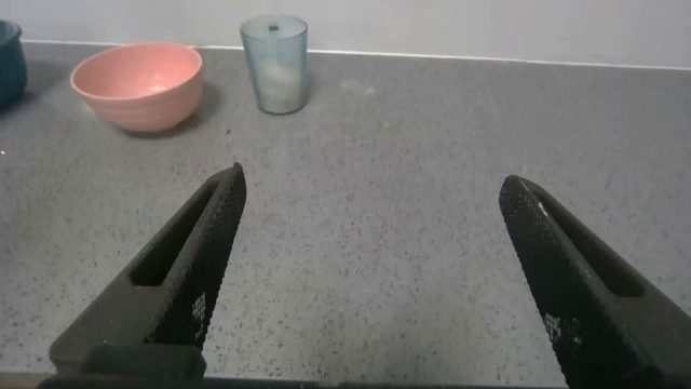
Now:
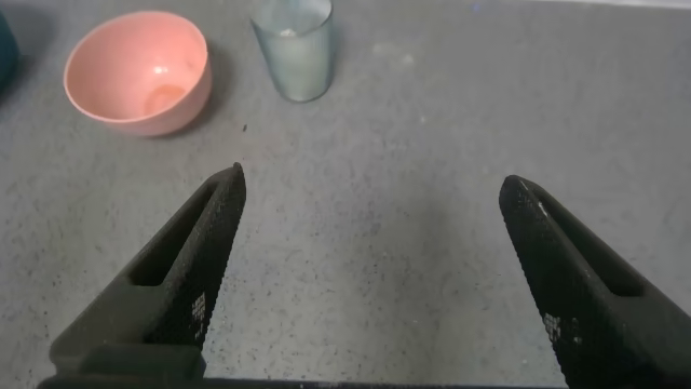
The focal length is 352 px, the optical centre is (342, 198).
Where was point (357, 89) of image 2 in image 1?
[329, 107]
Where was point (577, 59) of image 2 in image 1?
[505, 90]
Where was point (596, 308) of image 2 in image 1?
on the gripper
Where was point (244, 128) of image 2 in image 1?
[228, 131]
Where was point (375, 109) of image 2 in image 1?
[344, 119]
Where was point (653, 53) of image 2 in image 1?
[562, 86]
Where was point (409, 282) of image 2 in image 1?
[387, 235]
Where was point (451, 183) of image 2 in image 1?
[417, 163]
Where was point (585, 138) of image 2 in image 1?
[525, 134]
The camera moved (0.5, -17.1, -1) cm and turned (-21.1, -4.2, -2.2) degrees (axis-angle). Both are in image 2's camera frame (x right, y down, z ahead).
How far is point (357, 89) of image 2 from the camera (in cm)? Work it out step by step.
Same point in image 1: (329, 107)
Lens distortion: small
With the camera's turn undone = (329, 107) rotated by (21.1, 4.2, 2.2) degrees = (362, -54)
Disparity in y = -54 - 89 = -143 px
Pixels from centre = -54 - 198 = -252 px
Depth = (focal length * move down - pixels from centre * move ahead) / disparity = (352 * (-17.1) - (-252) * (-1)) / (-143) = (-6019.2 - 252) / (-143) = -6271.2 / (-143) = 43.9 cm
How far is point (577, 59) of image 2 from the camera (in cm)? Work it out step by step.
Same point in image 1: (505, 90)
Lens distortion: small
With the camera's turn undone = (505, 90) rotated by (21.1, 4.2, 2.2) degrees = (586, -79)
Disparity in y = -79 - 59 = -138 px
Pixels from centre = -79 - 198 = -277 px
Depth = (focal length * move down - pixels from centre * move ahead) / disparity = (352 * (-17.1) - (-277) * (-1)) / (-138) = (-6019.2 - 277) / (-138) = -6296.2 / (-138) = 45.6 cm
